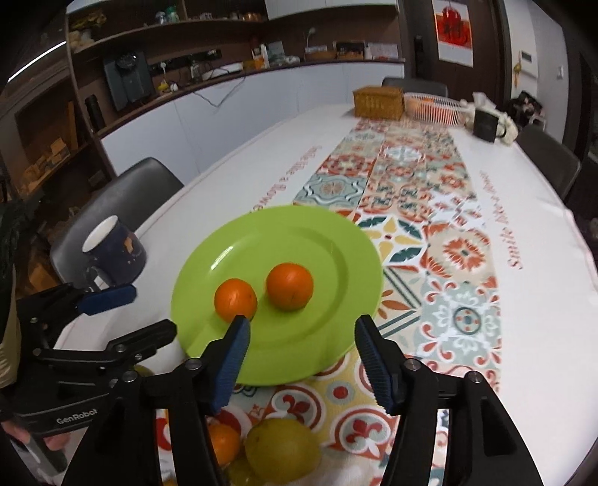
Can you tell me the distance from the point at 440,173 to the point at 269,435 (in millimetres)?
450

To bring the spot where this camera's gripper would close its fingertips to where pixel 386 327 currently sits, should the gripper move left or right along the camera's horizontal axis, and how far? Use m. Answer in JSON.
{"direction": "right", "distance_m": 0.072}

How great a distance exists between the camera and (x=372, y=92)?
0.585m

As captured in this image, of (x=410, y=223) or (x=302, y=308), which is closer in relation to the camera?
(x=302, y=308)

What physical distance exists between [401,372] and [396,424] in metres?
0.101

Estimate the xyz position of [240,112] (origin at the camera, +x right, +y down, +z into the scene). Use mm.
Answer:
(-363, -844, 1114)

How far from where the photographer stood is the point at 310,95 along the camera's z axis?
60.94 inches

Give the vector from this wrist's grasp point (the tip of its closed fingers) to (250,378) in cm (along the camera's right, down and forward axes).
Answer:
(-4.0, 5.5, 2.4)

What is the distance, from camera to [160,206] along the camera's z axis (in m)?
0.449

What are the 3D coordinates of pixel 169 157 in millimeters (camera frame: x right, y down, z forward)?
(-594, -447, 836)

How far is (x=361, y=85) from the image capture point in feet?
4.373

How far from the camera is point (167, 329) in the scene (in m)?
0.127

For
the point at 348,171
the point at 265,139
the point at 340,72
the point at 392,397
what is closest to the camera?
the point at 392,397

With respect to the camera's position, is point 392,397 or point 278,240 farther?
point 278,240

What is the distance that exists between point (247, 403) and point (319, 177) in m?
0.349

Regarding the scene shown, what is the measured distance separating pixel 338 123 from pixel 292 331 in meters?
0.651

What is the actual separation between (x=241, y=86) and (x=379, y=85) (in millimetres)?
989

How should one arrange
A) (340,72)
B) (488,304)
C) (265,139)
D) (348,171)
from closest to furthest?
(488,304) → (348,171) → (265,139) → (340,72)

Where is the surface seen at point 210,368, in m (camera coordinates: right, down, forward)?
(-0.035, 0.042, 0.076)

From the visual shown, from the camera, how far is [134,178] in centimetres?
40.5

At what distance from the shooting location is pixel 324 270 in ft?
0.763

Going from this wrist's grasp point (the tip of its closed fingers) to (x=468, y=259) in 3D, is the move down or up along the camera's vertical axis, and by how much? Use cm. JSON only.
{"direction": "up", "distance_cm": 3.4}

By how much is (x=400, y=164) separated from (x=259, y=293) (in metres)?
0.350

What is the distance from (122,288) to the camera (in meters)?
0.149

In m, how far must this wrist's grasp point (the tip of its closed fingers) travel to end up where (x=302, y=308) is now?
0.078

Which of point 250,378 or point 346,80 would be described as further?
point 346,80

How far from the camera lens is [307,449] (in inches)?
3.92
